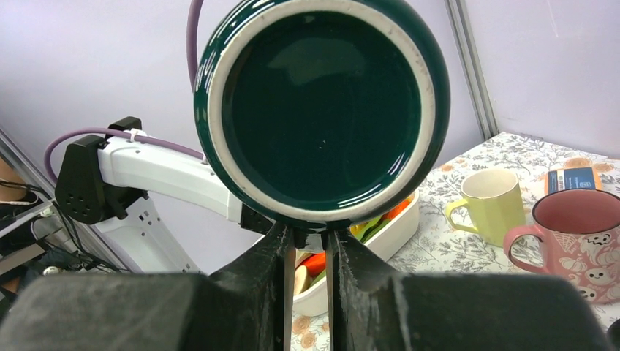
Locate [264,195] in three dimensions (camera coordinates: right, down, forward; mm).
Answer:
(-18, 6, 114)

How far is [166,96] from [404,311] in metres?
0.762

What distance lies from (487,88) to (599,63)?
0.948ft

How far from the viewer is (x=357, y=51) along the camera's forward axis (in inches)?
4.01

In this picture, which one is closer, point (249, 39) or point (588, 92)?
point (249, 39)

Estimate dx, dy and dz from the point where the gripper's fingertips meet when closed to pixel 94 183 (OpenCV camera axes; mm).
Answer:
(-260, -12, 226)

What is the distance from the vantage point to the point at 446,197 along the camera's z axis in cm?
70.0

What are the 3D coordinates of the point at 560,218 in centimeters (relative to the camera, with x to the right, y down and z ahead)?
(32.0, 5.1, 40.4)

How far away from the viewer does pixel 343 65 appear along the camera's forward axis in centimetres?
10.4

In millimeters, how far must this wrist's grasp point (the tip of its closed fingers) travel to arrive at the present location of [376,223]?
503

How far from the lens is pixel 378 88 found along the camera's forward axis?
10.6 centimetres

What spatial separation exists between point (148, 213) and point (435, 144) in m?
0.440

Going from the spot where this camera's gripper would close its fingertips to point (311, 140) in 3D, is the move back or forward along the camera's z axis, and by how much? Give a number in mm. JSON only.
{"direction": "back", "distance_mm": 35}

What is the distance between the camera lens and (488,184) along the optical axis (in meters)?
0.517

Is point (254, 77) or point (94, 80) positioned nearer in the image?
point (254, 77)

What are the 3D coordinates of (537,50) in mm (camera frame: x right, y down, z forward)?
(440, -253, 613)

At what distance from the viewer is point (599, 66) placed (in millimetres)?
522

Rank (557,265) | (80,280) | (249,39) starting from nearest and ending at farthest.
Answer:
1. (80,280)
2. (249,39)
3. (557,265)

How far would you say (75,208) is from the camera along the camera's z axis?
0.396 metres

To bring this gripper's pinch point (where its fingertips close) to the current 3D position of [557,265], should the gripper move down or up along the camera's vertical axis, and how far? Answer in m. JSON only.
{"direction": "down", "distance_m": 0.087}

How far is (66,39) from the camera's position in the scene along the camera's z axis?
2.054 feet

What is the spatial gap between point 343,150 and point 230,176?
0.136ft

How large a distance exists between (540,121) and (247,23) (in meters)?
0.803

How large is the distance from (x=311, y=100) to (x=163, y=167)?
1.000 feet

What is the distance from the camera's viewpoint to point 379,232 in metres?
0.561

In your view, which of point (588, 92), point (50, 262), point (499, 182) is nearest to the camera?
point (499, 182)

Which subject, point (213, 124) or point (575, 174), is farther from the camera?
point (575, 174)
